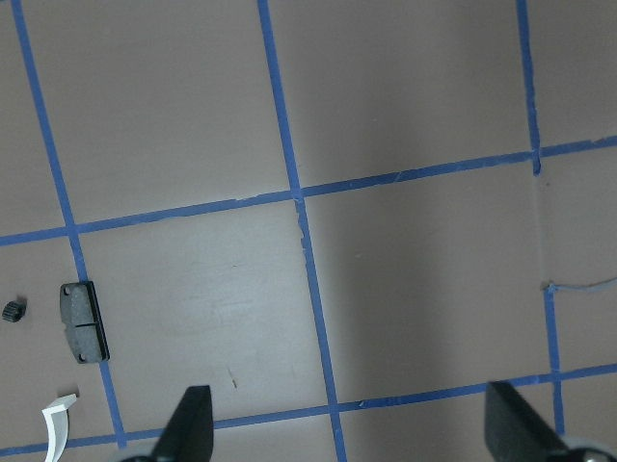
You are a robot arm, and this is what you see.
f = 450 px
Determine whether pixel (x=67, y=434) is located at a distance greater than 0.4 meters from the camera. Yes or no?
yes
Distance of pixel (x=252, y=199) from camera < 0.2 meters? Yes or no?
no
What's the distance from my viewpoint to pixel (x=57, y=242)?
0.470 meters
Depth estimate for pixel (x=442, y=214), please.
0.457 meters
Would you say pixel (x=576, y=281) sits under 0.26 meters away from the camera? Yes or no?
no
